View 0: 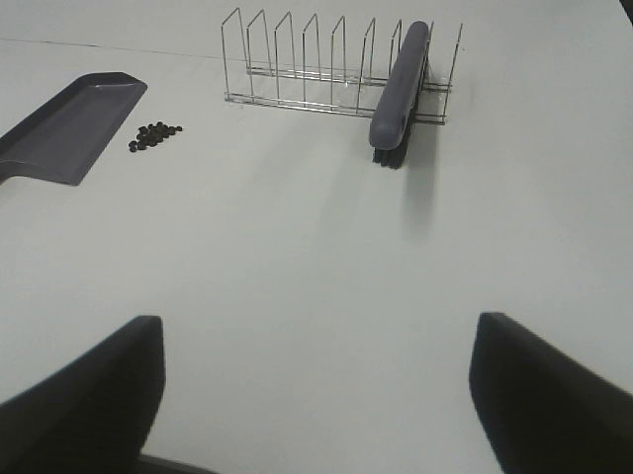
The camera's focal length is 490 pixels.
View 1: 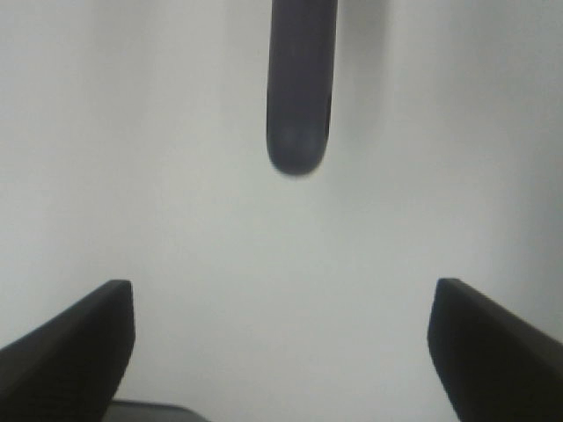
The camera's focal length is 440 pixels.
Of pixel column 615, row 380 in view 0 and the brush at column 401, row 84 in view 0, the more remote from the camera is the brush at column 401, row 84 in view 0.
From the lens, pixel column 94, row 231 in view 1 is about 33 centimetres away.
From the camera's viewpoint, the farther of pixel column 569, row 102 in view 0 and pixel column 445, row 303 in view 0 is pixel column 569, row 102 in view 0.
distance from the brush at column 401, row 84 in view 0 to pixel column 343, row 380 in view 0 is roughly 29 centimetres
